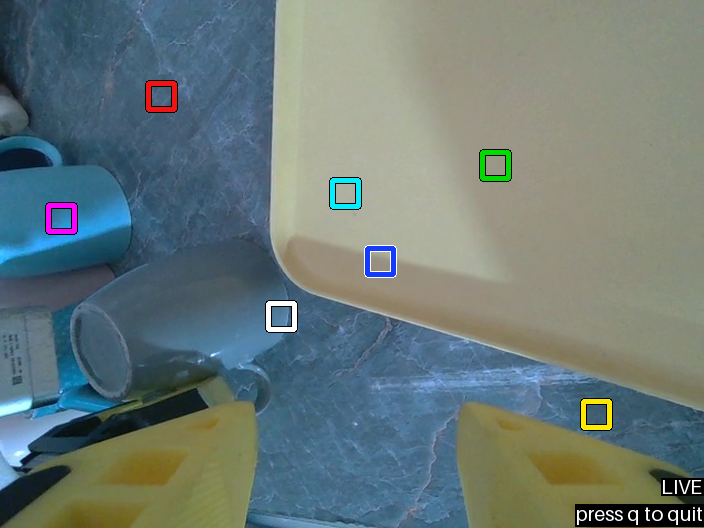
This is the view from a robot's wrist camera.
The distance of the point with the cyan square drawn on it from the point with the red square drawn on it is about 16.5 centimeters.
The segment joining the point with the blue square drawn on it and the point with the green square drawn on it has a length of 7.8 centimeters.
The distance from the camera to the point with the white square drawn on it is 27.9 centimeters.
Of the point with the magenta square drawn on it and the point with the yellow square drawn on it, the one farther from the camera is the point with the magenta square drawn on it.
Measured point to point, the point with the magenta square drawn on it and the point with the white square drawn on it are 17.8 centimeters apart.
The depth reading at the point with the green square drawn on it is 19.6 centimeters.
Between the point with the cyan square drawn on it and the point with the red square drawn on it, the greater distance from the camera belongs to the point with the red square drawn on it.
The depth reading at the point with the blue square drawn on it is 23.7 centimeters.
